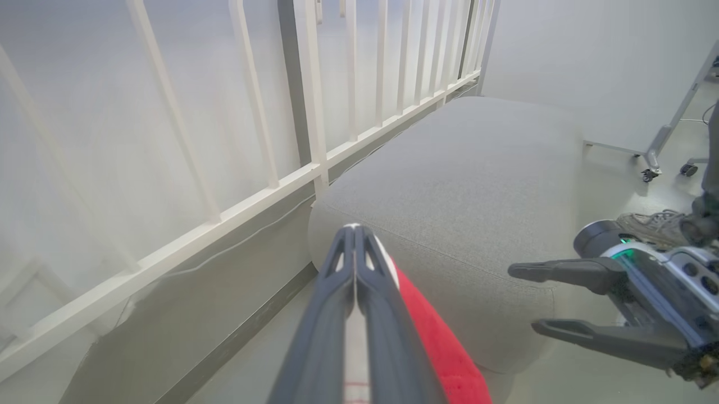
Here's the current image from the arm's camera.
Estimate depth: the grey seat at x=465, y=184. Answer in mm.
Approximately 666 millimetres.
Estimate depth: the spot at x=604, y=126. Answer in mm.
Approximately 1531 millimetres.
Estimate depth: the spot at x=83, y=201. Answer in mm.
Approximately 514 millimetres.
